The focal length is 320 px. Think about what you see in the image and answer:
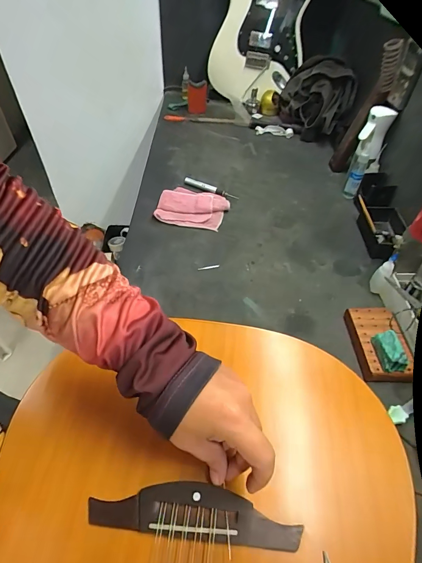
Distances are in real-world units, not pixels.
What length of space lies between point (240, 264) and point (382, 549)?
46.6cm

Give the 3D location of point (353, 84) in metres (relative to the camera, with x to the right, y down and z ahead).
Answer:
(0.394, -0.542, 0.880)

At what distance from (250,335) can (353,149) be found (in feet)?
2.20

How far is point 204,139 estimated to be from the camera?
102.3cm

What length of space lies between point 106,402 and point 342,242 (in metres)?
0.57

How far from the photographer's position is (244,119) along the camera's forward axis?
3.596 feet

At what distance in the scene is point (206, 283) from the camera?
0.61m

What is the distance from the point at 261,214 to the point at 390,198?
11.08 inches

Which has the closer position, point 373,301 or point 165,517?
point 165,517

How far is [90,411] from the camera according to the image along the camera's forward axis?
0.34 meters

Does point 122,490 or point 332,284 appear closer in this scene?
point 122,490

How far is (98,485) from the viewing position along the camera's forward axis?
0.994 feet

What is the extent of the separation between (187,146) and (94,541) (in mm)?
930

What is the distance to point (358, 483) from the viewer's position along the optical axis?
30.9 cm

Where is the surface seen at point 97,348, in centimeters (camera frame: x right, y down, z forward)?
(-9.2, 5.4, 25.8)

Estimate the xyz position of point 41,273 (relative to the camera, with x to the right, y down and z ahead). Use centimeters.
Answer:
(-13.6, -0.6, 25.7)

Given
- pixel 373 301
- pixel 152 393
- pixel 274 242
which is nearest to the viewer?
pixel 152 393

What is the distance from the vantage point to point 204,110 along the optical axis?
1.26 metres

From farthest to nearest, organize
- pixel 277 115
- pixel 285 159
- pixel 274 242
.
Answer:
pixel 277 115, pixel 285 159, pixel 274 242

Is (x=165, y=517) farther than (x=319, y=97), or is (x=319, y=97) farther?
(x=319, y=97)

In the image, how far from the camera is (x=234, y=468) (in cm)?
28.3

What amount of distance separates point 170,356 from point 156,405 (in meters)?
0.04

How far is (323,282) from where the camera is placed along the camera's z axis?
2.020ft
